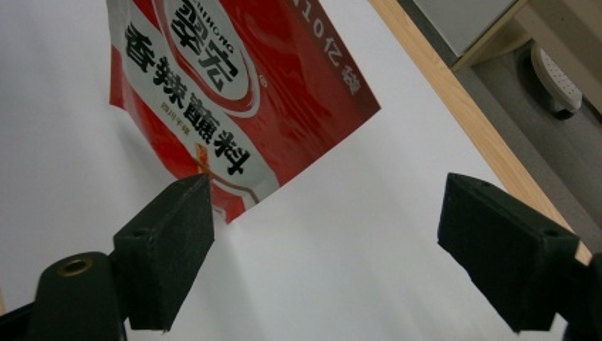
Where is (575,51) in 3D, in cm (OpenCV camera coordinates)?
(97.9, -42.3, 108.5)

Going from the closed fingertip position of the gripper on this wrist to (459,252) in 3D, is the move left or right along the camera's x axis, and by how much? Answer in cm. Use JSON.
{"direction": "right", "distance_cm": 3.8}

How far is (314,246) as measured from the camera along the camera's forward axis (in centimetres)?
29.3

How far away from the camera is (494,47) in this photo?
143.7 cm

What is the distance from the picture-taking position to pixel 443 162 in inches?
15.09

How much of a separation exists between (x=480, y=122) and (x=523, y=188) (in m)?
0.111

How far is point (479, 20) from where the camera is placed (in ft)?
4.131

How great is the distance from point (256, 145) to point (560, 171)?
1694 millimetres

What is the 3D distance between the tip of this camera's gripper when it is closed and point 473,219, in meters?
0.048

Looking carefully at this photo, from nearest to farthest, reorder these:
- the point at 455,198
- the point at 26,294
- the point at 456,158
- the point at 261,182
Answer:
the point at 455,198 → the point at 261,182 → the point at 26,294 → the point at 456,158

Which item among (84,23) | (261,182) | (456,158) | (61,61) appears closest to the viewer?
(261,182)

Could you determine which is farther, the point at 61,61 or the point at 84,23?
the point at 84,23

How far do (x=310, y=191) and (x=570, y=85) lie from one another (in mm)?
1806

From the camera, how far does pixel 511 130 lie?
1408 millimetres

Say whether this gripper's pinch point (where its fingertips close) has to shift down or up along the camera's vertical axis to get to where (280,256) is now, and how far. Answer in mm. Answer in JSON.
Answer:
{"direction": "down", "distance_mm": 69}

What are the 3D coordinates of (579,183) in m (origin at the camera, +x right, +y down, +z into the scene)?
(1.268, 0.058, 1.382)

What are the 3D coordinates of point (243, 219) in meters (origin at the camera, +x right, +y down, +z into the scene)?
(-0.052, 0.045, 0.284)

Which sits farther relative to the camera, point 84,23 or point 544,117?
point 544,117

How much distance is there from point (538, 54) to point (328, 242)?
1.813 meters

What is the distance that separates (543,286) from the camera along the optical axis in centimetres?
6.7

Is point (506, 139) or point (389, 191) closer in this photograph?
point (389, 191)

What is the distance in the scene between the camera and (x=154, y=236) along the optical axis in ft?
0.209

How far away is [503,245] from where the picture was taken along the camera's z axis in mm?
74

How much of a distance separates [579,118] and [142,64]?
6.883 ft

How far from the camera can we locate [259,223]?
0.941 feet

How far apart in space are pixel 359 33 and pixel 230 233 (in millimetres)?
338

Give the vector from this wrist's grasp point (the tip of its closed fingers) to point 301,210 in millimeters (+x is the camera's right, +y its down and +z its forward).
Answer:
(-7, 31, 192)
